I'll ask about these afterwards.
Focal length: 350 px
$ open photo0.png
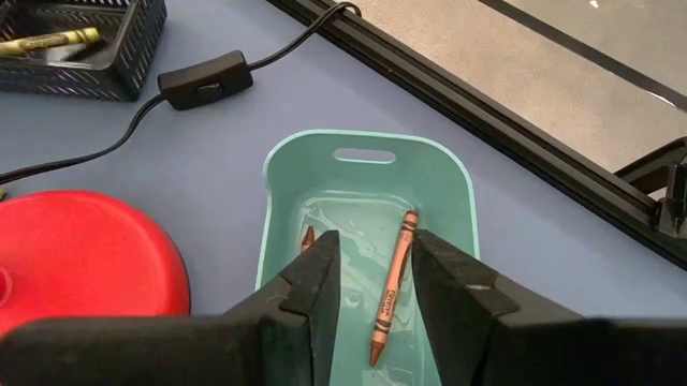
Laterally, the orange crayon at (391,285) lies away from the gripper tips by 1.6cm right.
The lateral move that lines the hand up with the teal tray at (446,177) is 4.3cm right.
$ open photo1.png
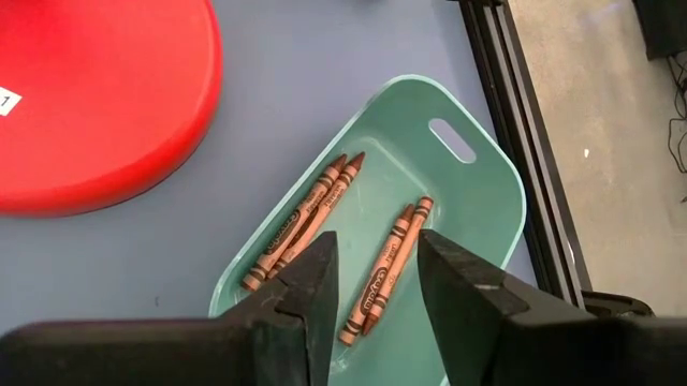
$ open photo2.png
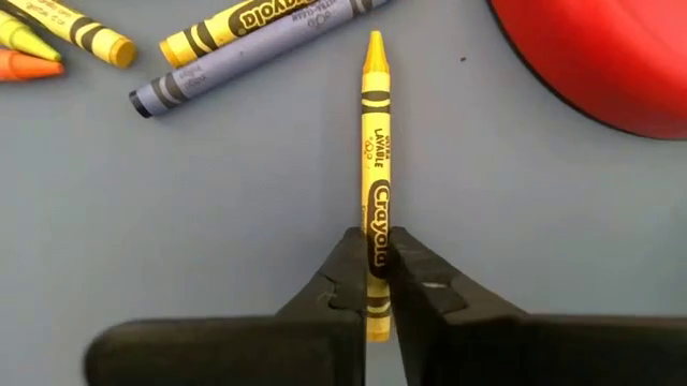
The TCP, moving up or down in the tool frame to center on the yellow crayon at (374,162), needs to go 3.0cm up.
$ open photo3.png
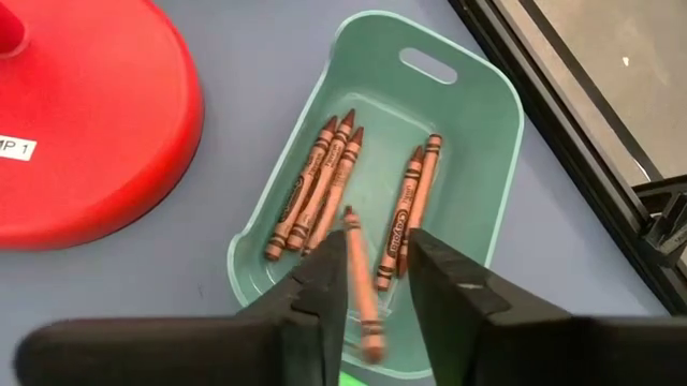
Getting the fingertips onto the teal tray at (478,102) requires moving 6.4cm right, 3.4cm up and 10.4cm forward.
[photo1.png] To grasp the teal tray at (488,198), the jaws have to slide right.
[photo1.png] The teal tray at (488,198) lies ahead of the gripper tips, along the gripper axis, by 8.9cm.
